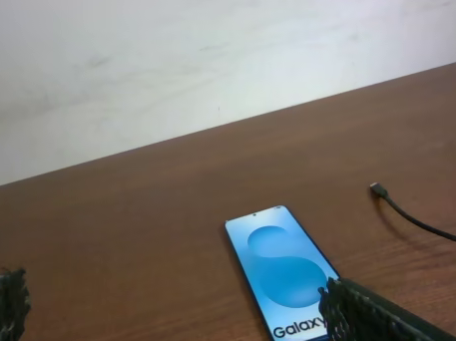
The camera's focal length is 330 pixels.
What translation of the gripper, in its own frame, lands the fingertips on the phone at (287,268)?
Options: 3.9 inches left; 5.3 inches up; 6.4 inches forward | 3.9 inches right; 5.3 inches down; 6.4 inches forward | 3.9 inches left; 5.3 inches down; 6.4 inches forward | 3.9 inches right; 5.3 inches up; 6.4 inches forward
3.9 inches right; 5.3 inches down; 6.4 inches forward
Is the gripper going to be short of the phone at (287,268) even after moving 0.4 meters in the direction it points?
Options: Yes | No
No
